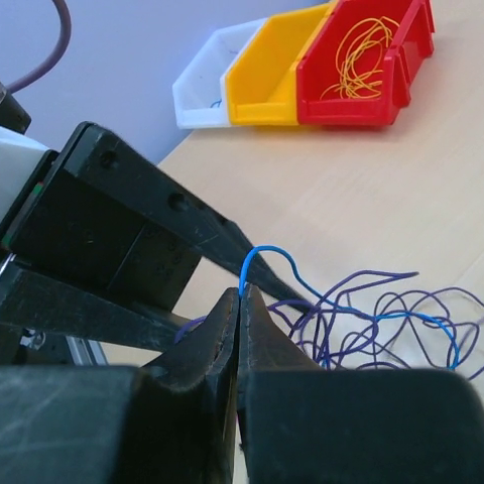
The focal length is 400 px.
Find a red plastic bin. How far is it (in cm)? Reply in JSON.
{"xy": [323, 108], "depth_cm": 47.3}
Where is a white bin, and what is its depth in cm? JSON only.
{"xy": [200, 86], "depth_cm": 65.7}
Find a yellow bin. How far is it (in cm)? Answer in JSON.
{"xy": [260, 81], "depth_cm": 59.7}
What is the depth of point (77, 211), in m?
0.15
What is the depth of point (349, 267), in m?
0.38
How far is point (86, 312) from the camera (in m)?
0.16
